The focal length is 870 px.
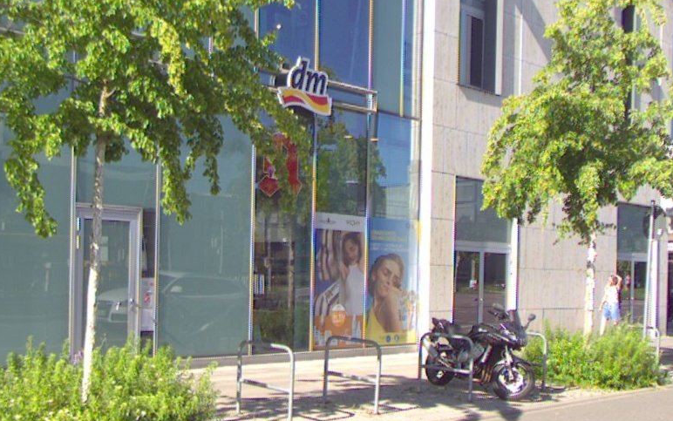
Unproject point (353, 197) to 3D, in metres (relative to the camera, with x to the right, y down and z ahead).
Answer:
(0.34, -0.27, 19.85)

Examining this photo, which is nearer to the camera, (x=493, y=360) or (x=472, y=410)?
(x=472, y=410)

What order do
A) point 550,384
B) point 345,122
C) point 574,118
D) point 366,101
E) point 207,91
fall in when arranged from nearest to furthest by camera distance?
point 207,91, point 550,384, point 574,118, point 366,101, point 345,122

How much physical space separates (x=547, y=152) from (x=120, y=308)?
7023 millimetres

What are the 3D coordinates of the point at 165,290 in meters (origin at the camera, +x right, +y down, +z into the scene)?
(-2.64, 1.18, 13.03)

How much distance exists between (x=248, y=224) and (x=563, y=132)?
5243mm

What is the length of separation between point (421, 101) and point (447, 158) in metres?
1.23

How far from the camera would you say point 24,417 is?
6.82 m

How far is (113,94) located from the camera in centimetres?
813

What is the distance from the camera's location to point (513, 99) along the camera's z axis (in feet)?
54.8

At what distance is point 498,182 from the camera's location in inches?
624

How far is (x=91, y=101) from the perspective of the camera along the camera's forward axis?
26.7ft

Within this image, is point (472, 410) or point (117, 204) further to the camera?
point (117, 204)

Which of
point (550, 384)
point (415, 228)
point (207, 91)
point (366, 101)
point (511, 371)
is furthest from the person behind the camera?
point (415, 228)

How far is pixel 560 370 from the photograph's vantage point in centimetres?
1483

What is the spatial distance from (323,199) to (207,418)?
11.3 metres

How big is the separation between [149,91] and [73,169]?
4.46 m

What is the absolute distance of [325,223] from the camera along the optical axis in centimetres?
1583

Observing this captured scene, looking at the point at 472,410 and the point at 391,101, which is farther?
the point at 391,101

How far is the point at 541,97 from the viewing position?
14372 millimetres

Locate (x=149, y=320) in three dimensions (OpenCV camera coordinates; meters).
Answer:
(-2.83, 1.59, 12.79)

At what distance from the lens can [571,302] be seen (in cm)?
2198

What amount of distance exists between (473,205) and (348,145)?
118 inches
